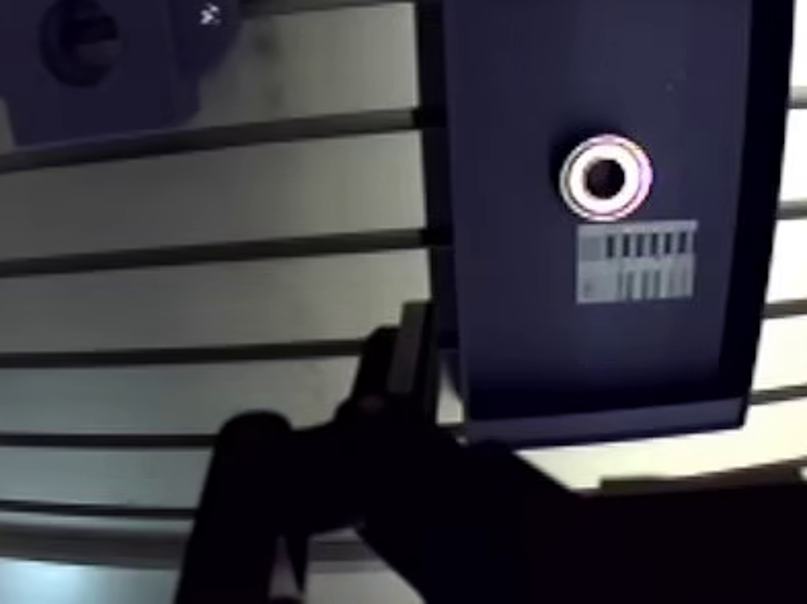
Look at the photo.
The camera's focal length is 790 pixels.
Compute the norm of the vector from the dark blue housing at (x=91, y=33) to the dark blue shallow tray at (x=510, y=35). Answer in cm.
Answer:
16.3cm
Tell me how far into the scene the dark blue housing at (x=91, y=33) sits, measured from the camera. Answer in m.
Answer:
0.272m
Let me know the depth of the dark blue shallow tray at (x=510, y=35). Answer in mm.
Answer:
284mm
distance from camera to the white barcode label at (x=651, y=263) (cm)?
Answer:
32.3cm
